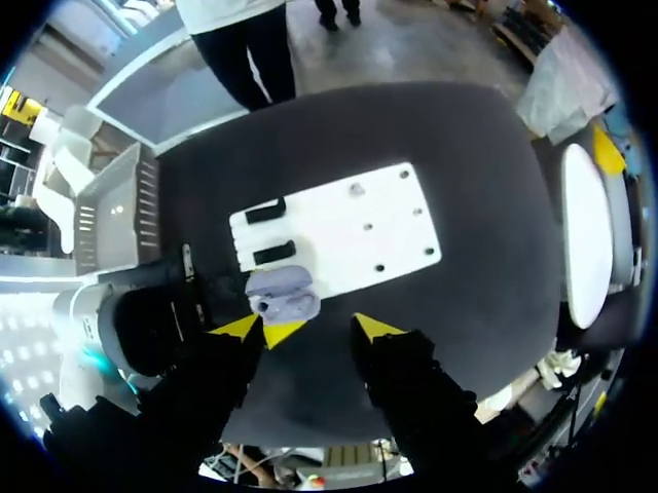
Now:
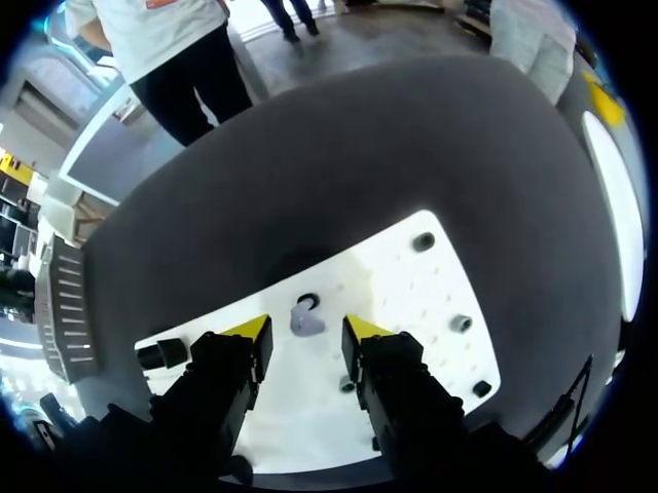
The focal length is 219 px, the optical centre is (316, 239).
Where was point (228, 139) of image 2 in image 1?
[312, 107]
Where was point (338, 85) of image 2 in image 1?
[377, 92]
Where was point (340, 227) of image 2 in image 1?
[370, 162]
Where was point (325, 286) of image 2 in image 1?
[361, 183]
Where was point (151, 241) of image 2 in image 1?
[254, 153]
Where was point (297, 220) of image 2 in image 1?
[351, 155]
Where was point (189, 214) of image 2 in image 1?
[288, 142]
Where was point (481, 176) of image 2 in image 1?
[440, 155]
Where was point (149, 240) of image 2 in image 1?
[252, 152]
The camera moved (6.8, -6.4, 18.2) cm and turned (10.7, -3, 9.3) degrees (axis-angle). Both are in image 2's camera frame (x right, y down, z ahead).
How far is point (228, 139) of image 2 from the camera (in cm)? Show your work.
Same point in image 1: (312, 107)
Lens distortion: too large to triangulate
Estimated depth ≈ 18.9 cm
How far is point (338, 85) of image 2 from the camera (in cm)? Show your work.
Same point in image 1: (377, 92)
Lens distortion: too large to triangulate
Estimated depth ≈ 18.3 cm
